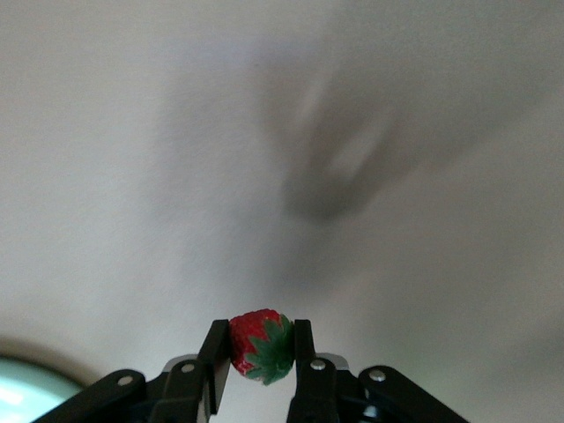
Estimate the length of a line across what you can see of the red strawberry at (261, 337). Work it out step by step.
True size ≈ 3.0 cm
Opposite edges: (261, 309), (263, 383)
Size in the image = sqrt((263 - 261)^2 + (383 - 309)^2) = 74 px
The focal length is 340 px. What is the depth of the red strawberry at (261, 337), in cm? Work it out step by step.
Distance from the camera = focal length * true size / size in the image = 340 * 3.0 / 74 = 13.8 cm
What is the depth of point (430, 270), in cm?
22.9
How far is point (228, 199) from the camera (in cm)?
21.3
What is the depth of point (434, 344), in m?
0.27
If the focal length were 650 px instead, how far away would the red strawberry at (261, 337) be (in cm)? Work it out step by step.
Distance from the camera = focal length * true size / size in the image = 650 * 3.0 / 74 = 26.4 cm
